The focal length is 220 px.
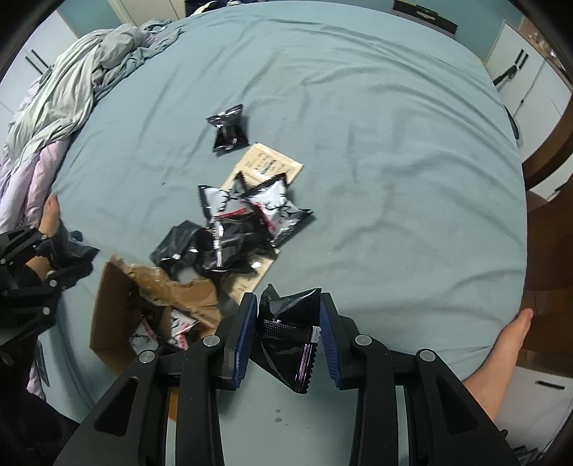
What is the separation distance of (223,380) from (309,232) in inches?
6.95

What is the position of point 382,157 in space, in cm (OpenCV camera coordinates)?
(11.6, -10.1, 23.9)

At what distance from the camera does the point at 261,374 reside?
204mm

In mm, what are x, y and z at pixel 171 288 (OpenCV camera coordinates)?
(-104, 43, 183)

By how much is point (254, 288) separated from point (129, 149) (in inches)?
12.69

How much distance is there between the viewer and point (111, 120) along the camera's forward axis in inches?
13.25

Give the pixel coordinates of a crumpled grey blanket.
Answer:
(71, 79)

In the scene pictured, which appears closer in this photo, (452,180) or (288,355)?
(288,355)

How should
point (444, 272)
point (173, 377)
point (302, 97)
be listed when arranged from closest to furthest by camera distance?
point (173, 377) → point (444, 272) → point (302, 97)

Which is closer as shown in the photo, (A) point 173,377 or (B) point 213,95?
(A) point 173,377

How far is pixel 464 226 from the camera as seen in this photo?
0.676 ft

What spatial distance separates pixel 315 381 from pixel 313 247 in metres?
0.136

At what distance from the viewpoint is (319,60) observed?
11.84 inches

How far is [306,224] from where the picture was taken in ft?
0.747

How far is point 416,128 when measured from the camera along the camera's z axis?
24.6cm

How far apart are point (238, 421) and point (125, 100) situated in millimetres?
651

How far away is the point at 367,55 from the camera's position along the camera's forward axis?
0.967 ft

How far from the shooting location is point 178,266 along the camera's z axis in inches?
8.22
